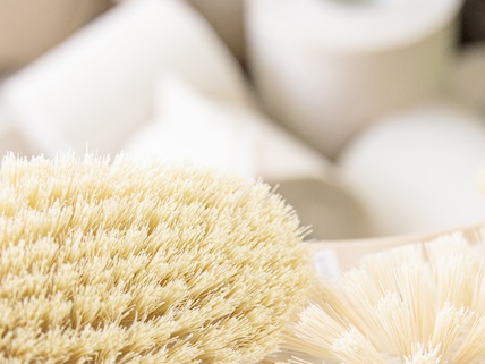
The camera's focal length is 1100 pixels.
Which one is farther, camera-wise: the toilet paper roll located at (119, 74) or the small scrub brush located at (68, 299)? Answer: the toilet paper roll
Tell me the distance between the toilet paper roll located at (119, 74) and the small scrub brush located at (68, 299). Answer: 9.2 in
